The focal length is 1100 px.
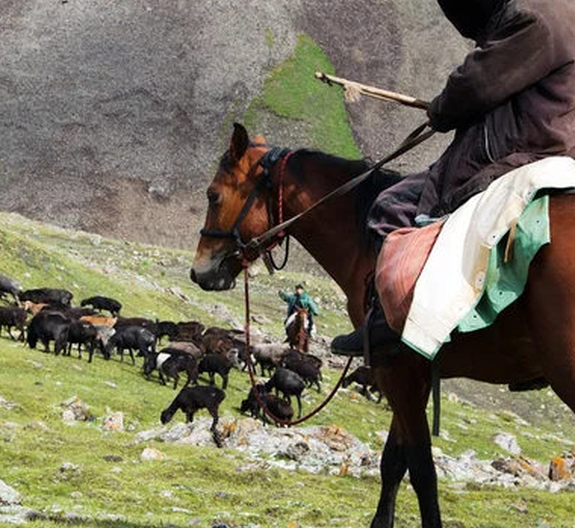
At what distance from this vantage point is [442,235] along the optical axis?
705 cm

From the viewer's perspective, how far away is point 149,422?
21.4m

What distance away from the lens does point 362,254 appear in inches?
340

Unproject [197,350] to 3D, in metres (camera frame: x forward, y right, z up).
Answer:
(27.82, -2.26, -2.17)

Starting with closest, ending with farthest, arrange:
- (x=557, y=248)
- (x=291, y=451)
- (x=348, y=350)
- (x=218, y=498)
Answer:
(x=557, y=248) → (x=348, y=350) → (x=218, y=498) → (x=291, y=451)

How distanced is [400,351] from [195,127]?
69.6 metres

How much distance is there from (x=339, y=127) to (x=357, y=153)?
10.1 feet

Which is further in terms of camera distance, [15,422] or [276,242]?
[15,422]

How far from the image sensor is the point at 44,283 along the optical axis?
35.9 m

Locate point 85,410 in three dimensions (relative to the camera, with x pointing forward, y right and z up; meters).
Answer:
(20.29, -3.69, -2.68)

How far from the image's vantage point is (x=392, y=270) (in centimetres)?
730

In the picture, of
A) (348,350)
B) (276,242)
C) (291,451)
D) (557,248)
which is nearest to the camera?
(557,248)

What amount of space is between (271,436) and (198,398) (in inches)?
93.0

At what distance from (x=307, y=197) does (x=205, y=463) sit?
24.2ft

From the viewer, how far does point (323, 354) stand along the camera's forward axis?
35.1 metres

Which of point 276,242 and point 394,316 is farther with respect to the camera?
point 276,242

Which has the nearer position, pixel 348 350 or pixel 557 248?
pixel 557 248

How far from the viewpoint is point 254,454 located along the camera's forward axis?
17562mm

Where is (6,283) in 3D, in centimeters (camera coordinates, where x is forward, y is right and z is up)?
(3118, -788, -55)

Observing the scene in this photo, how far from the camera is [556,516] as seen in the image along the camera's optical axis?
14.7 m

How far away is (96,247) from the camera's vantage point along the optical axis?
47.4 meters

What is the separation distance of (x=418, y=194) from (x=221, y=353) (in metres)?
20.9

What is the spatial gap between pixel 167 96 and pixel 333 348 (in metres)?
71.4
